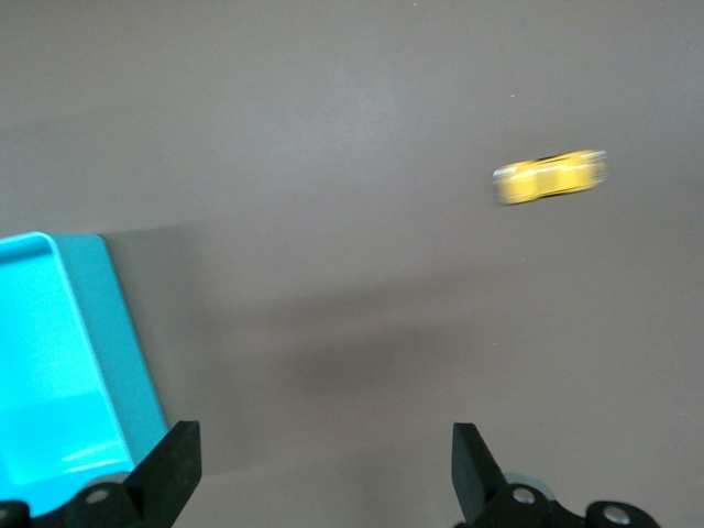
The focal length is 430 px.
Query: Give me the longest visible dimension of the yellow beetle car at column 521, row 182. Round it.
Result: Approximately 13 centimetres
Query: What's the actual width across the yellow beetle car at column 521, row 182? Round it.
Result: Approximately 4 centimetres
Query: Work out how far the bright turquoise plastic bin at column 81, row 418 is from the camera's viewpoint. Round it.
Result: Approximately 56 centimetres
